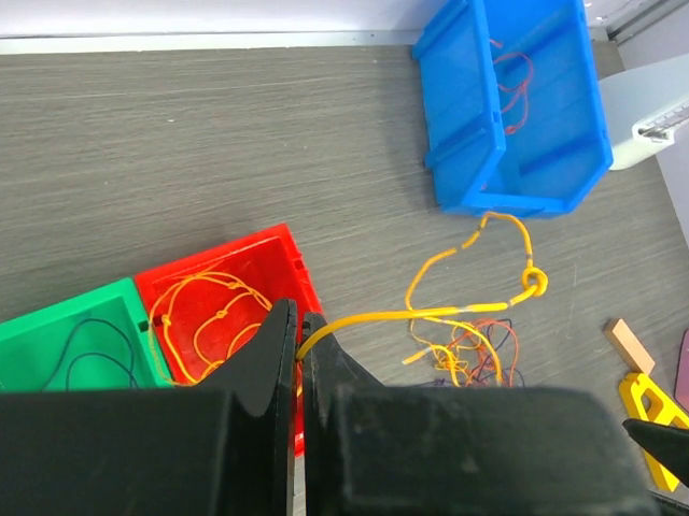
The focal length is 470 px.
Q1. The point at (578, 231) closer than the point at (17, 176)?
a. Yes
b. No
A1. b. No

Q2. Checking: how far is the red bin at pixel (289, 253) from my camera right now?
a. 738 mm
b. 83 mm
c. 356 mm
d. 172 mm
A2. c. 356 mm

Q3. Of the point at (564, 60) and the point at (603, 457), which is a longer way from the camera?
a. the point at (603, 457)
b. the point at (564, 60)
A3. b. the point at (564, 60)

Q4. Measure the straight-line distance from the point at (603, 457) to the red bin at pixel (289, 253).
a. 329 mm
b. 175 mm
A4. a. 329 mm

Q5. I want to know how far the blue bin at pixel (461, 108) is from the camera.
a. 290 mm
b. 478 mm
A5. b. 478 mm

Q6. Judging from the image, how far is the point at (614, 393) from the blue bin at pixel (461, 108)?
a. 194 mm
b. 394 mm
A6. b. 394 mm

